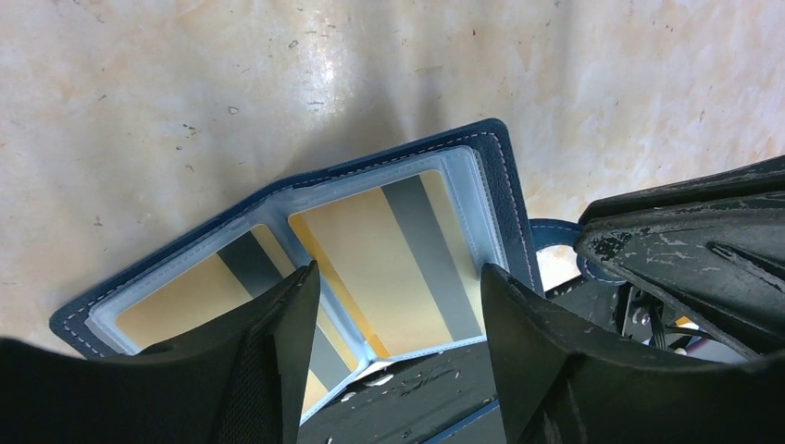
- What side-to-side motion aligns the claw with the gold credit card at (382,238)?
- left by 0.2 inches
